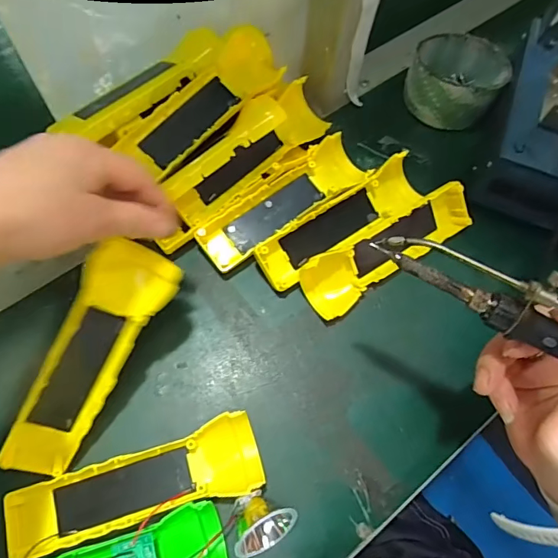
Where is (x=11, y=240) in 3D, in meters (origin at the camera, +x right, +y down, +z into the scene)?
(-0.124, -0.018, 0.209)

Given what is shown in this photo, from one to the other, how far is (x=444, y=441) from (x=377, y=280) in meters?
0.133

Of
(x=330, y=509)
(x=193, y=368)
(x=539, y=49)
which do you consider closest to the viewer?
(x=330, y=509)

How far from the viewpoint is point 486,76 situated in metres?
0.460

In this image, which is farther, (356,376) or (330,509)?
(356,376)

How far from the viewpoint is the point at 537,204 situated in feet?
1.170

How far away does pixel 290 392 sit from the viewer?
13.74 inches

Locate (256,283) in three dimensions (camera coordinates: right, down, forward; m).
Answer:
(-0.019, 0.004, 0.379)

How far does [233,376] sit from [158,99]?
0.773ft

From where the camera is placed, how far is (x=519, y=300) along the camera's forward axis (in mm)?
230

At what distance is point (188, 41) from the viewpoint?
1.291 feet

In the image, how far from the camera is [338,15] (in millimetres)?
362

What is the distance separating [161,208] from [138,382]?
0.455ft

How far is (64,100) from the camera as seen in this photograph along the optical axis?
1.228ft

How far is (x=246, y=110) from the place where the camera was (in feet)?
1.242

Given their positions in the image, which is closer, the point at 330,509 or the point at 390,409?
the point at 330,509

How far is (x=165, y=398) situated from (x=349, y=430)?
0.463 feet

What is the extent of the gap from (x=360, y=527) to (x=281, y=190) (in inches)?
10.74

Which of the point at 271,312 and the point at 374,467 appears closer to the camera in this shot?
the point at 374,467

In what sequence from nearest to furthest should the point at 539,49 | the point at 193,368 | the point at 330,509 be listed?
the point at 330,509 → the point at 193,368 → the point at 539,49

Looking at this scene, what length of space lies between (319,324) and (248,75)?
22.3 cm

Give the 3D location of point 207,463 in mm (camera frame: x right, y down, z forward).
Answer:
(-51, 133, 326)

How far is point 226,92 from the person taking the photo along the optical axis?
0.390m
